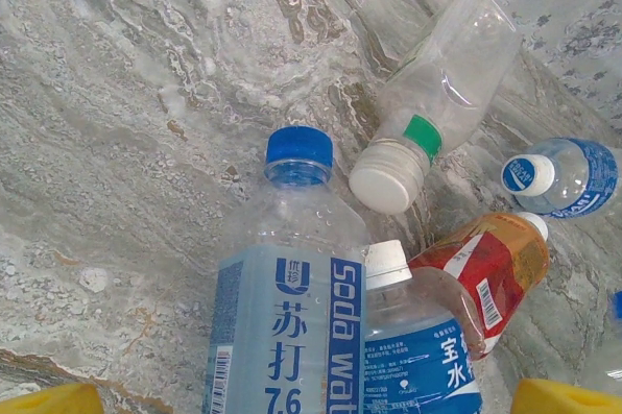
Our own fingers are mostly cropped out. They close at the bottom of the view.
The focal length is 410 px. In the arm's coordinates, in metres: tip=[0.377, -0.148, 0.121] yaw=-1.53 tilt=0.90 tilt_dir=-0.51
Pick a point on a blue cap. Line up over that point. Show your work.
Blue cap: at (301, 143)
Where the gripper would land: (174, 388)
Error right in the image ~ 0.035 m
Error up in the image ~ 0.107 m
Image right, in the arm's axes = (cos(yaw), sin(yaw)) = (cos(-1.53), sin(-1.53)) = (0.041, -0.999)
Image up, in the arm's axes = (-sin(yaw), cos(yaw)) = (0.999, 0.041)
Move = error right * image right + error up * image up = 0.035 * (0.041, -0.999) + 0.107 * (0.999, 0.041) = (0.108, -0.031) m
Target = tip + move = (0.377, -0.148) + (0.108, -0.031) = (0.485, -0.179) m
Distance to move = sqrt(0.108**2 + (-0.031)**2) = 0.112 m
Lined up before the move (within 0.02 m)? 0.112 >= 0.02, so no
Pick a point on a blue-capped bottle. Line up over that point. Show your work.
Blue-capped bottle: at (283, 402)
Where the gripper would land: (174, 388)
Error right in the image ~ 0.022 m
Error up in the image ~ -0.003 m
Image right, in the arm's axes = (cos(yaw), sin(yaw)) = (cos(-1.53), sin(-1.53)) = (0.041, -0.999)
Image up, in the arm's axes = (-sin(yaw), cos(yaw)) = (0.999, 0.041)
Move = error right * image right + error up * image up = 0.022 * (0.041, -0.999) + (-0.003) * (0.999, 0.041) = (-0.002, -0.022) m
Target = tip + move = (0.377, -0.148) + (-0.002, -0.022) = (0.375, -0.170) m
Distance to move = sqrt((-0.002)**2 + (-0.022)**2) = 0.022 m
Lined up before the move (within 0.02 m)? 0.022 >= 0.02, so no
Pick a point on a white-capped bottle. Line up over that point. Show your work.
White-capped bottle: at (566, 177)
Where the gripper would land: (174, 388)
Error right in the image ~ 0.260 m
Error up in the image ~ 0.143 m
Image right, in the arm's axes = (cos(yaw), sin(yaw)) = (cos(-1.53), sin(-1.53)) = (0.041, -0.999)
Image up, in the arm's axes = (-sin(yaw), cos(yaw)) = (0.999, 0.041)
Move = error right * image right + error up * image up = 0.260 * (0.041, -0.999) + 0.143 * (0.999, 0.041) = (0.154, -0.254) m
Target = tip + move = (0.377, -0.148) + (0.154, -0.254) = (0.531, -0.402) m
Distance to move = sqrt(0.154**2 + (-0.254)**2) = 0.297 m
Lined up before the move (within 0.02 m)? 0.297 >= 0.02, so no
